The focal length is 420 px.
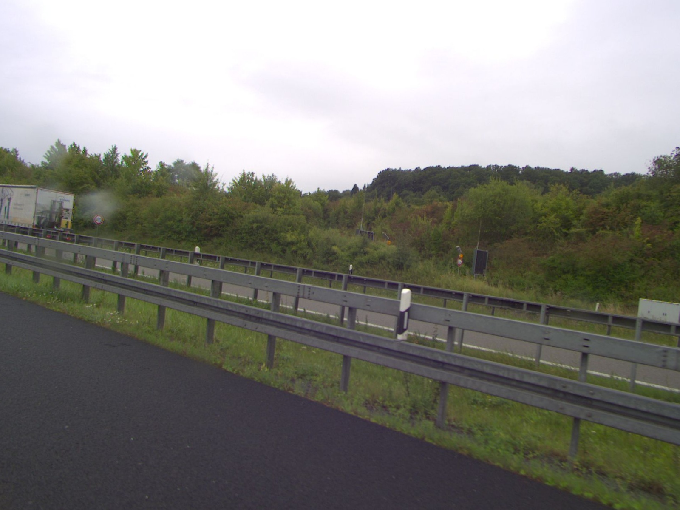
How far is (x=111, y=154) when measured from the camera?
1970 inches

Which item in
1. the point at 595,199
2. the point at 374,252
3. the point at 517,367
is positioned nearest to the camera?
the point at 517,367

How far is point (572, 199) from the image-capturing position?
4854 centimetres

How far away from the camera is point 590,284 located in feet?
119

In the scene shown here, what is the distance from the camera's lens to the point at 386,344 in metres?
8.17

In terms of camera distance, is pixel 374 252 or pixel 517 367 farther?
pixel 374 252

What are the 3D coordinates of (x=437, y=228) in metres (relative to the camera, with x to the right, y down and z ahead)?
(12.68, -3.25, 54.56)

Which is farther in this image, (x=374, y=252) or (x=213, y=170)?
(x=213, y=170)

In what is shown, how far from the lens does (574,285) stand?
3637 centimetres

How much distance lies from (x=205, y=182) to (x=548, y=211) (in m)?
36.9

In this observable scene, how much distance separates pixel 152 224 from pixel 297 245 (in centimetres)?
1651

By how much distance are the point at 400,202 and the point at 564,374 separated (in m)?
69.8

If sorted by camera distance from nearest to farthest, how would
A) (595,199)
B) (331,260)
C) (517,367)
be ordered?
(517,367)
(331,260)
(595,199)

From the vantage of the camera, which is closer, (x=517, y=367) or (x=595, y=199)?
(x=517, y=367)

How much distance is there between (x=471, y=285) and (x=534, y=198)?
3871 centimetres

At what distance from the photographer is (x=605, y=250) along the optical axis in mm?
33803

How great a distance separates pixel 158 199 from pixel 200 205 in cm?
639

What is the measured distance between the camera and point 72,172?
47.6 metres

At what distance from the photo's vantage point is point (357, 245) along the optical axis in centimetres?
2574

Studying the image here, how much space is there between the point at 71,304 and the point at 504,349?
8614 mm

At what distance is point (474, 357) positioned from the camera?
7.33m

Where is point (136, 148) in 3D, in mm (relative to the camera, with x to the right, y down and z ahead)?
(-28556, -14374, 60030)

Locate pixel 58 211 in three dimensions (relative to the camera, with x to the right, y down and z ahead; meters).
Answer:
(-20.69, -3.05, 31.52)
